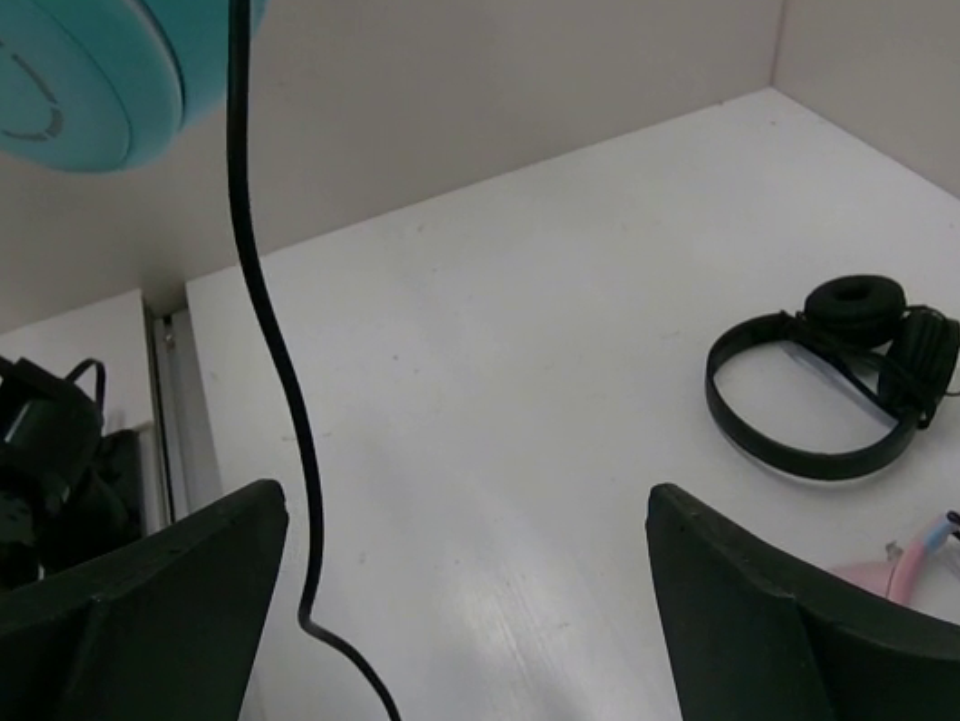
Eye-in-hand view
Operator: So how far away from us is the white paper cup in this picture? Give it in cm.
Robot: I'd need a view that shows the white paper cup, and this one doesn't.
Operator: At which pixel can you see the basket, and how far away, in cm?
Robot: I can't find the basket in this picture.
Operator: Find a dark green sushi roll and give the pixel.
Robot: I'd need a view that shows the dark green sushi roll, and this one doesn't.
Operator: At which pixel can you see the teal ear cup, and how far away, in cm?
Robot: (58,60), 13.1 centimeters
